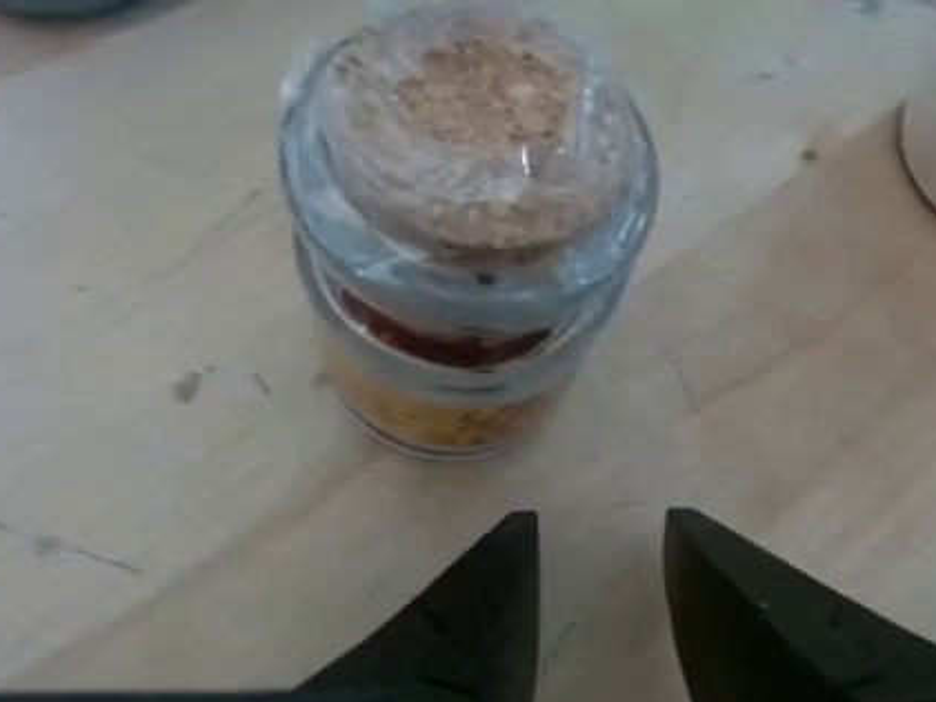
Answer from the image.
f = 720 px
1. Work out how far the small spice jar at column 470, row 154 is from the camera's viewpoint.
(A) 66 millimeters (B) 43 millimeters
A
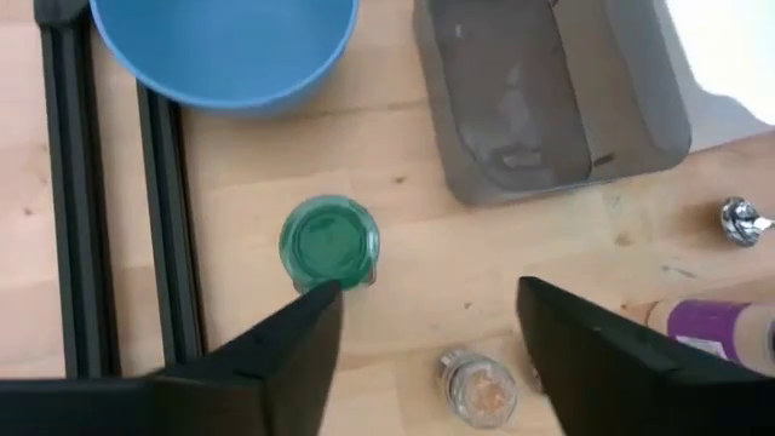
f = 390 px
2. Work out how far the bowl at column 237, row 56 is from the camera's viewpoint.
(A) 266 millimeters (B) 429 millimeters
A
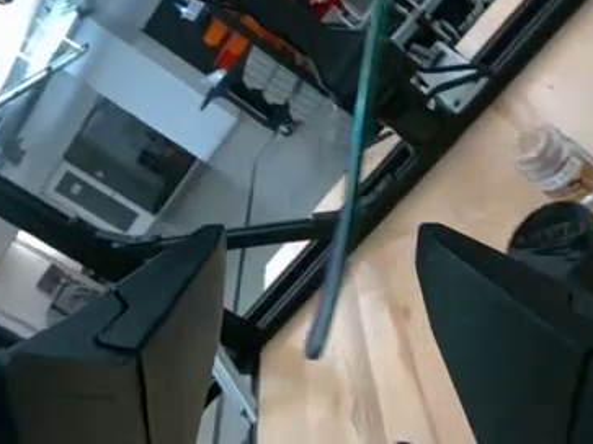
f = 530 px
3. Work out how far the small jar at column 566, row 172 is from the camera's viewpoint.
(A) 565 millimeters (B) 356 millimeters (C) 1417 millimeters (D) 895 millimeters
B
